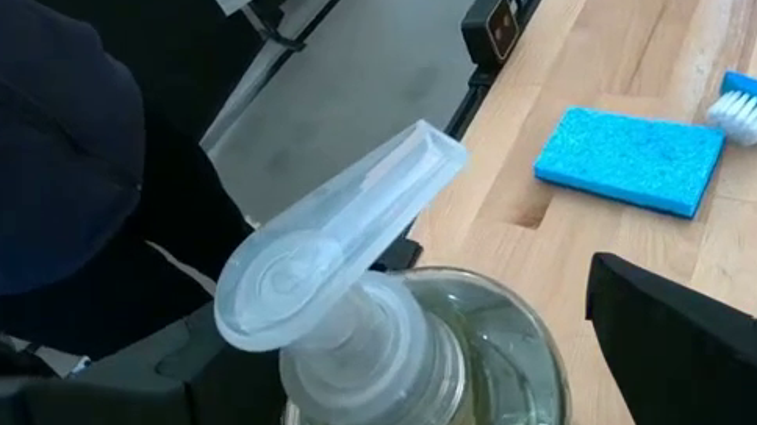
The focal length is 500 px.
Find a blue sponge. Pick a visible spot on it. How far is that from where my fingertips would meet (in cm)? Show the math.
Where the fingertips would meet: at (441, 273), depth ≈ 10.9 cm
Blue sponge: at (638, 161), depth ≈ 32.2 cm
Forward = object depth - fingertip depth = 32.2 - 10.9 = 21.3 cm
Right of the fingertips ≈ 14.8 cm
Down from the fingertips ≈ -3.6 cm
Total distance = √(forward² + right² + down²) = √(21.3² + 14.8² + (-3.6)²) = 26.2 cm
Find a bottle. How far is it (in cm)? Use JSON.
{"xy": [424, 374], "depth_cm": 8.5}
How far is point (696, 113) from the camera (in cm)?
34.7
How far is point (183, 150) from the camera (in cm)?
79.3
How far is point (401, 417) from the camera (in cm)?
8.4
